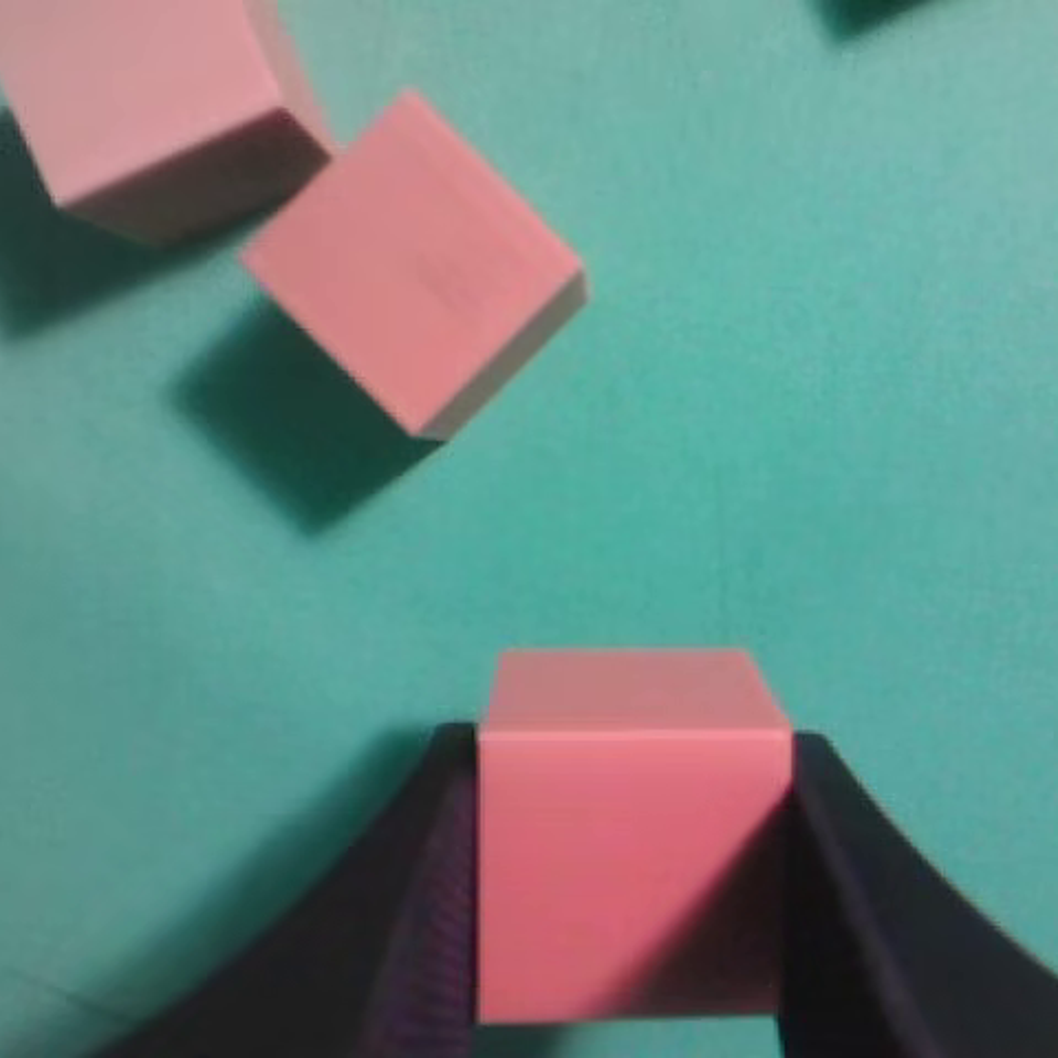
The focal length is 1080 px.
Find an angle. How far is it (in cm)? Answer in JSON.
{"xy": [415, 263], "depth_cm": 13.4}
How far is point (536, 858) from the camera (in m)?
0.104
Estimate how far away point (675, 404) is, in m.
0.163
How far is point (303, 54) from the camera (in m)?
0.162
